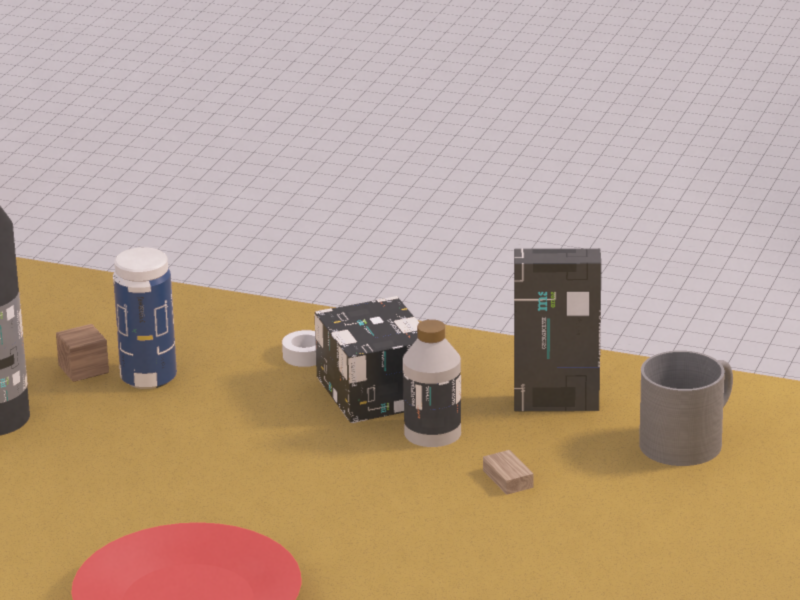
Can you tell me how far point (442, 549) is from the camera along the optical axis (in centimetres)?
294.7

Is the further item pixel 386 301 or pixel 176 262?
pixel 176 262

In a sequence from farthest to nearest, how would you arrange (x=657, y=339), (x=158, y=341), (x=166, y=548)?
(x=657, y=339) → (x=158, y=341) → (x=166, y=548)

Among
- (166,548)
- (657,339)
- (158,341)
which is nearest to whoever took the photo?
(166,548)

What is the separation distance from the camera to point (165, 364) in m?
3.243

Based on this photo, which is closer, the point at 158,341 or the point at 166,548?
the point at 166,548

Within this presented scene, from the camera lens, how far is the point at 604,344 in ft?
16.046

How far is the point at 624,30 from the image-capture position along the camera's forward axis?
20.092 feet

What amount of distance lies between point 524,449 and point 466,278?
78.99 inches

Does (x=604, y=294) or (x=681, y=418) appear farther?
(x=604, y=294)

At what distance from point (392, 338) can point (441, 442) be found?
131mm

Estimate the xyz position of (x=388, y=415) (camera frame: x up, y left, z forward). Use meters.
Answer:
(-0.127, 0.013, 3.190)

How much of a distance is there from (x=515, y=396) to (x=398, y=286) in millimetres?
1919

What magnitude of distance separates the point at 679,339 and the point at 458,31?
4.696ft

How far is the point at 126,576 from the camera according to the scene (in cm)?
289.9

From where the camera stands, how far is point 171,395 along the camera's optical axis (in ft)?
10.633

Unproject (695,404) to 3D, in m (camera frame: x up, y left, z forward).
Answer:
(-0.110, -0.311, 3.050)

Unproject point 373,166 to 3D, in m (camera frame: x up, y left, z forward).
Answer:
(0.255, 0.051, 5.542)

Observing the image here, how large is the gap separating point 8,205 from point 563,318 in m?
2.462

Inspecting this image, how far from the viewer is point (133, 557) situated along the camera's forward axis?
2920 mm

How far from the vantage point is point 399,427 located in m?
3.168

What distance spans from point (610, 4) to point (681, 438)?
328.7cm

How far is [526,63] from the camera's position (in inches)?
235.25
